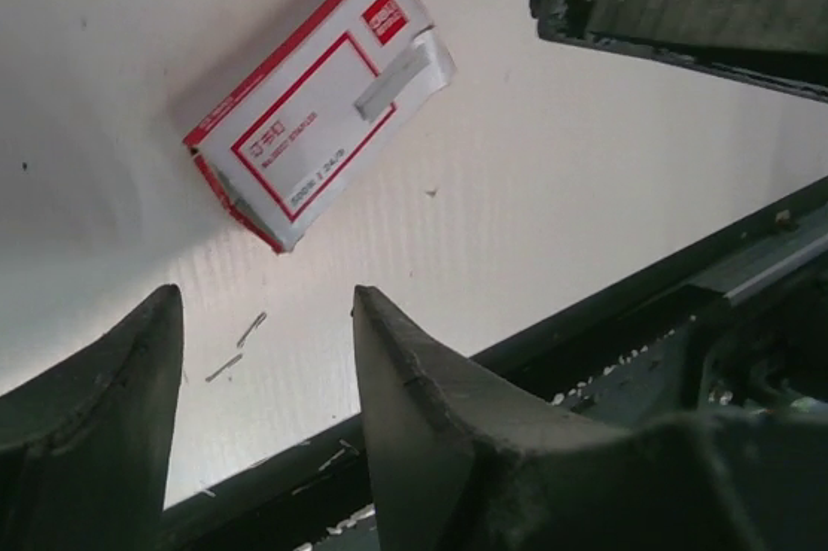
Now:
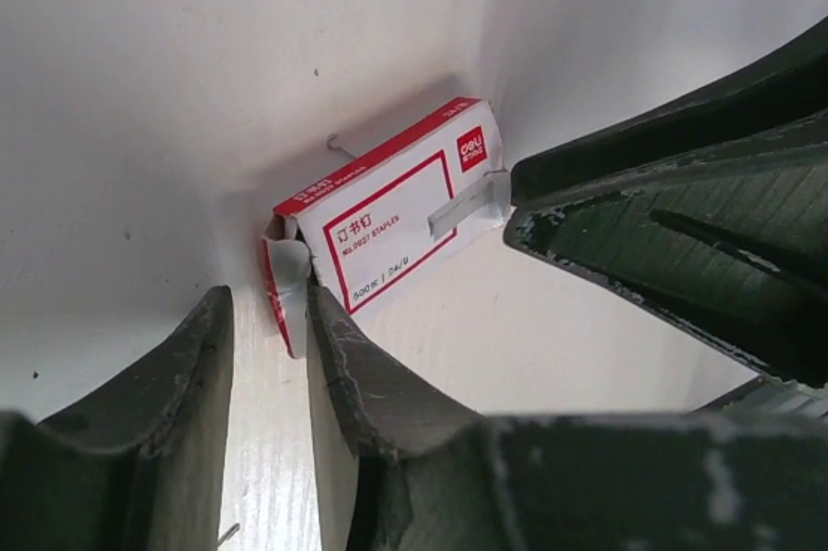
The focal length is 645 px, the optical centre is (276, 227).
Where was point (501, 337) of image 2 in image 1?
[521, 116]
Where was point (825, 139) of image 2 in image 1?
out of view
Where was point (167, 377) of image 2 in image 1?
on the gripper
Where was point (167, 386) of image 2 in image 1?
on the gripper
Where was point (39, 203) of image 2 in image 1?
out of view
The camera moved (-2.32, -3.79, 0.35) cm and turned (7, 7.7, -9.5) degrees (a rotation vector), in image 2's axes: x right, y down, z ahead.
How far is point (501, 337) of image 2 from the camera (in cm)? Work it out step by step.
In image 1: (521, 116)
Lens distortion: small
With the camera's turn undone = (521, 116) rotated by (-7, -7.7, 9.5) degrees = (432, 231)
Parallax in y = 231 - 337 = -106 px
Pixels from centre = 231 - 227 = 4 px
Depth = (focal length · move down - pixels from centre · move ahead) / parallax = (645 · (-3.79) - 4 · 0.35) / (-106) = (-2444.55 - 1.4) / (-106) = -2445.95 / (-106) = 23.1 cm
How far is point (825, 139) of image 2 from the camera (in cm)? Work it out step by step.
In image 1: out of view, so can't triangulate
Depth by eye ≈ 13.4 cm
